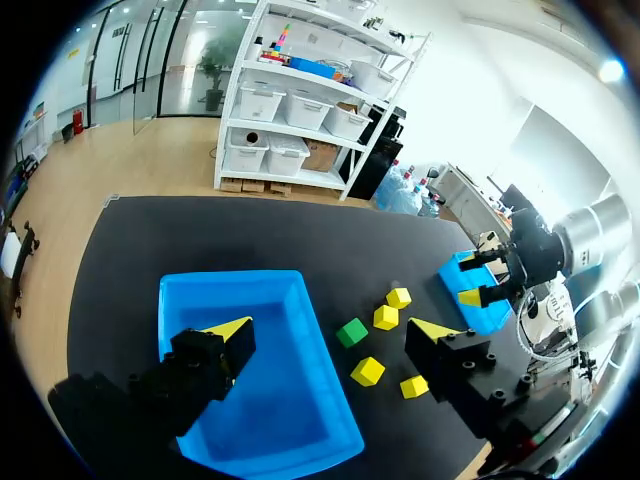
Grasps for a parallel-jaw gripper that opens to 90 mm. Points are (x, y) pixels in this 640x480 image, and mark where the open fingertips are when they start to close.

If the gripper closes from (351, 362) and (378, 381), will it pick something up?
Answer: Yes

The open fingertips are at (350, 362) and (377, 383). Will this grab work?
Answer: Yes

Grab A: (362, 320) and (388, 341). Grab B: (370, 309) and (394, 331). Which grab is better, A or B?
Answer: B

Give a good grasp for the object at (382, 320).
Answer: [[378, 338], [385, 302]]

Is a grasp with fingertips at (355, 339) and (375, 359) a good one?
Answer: No

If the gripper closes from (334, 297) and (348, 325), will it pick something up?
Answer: No

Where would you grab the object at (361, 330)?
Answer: [[340, 320], [357, 350]]

